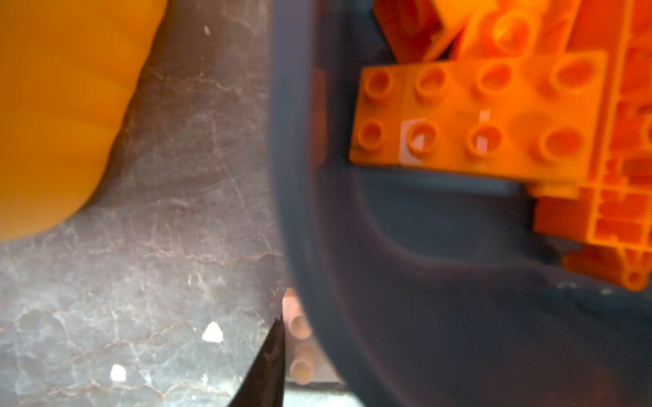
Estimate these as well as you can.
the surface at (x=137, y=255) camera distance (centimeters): 10.0
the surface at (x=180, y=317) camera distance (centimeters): 10.1
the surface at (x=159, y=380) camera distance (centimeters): 10.2
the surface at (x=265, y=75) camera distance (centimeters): 9.4
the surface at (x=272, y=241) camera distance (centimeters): 9.7
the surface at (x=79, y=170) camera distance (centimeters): 8.3
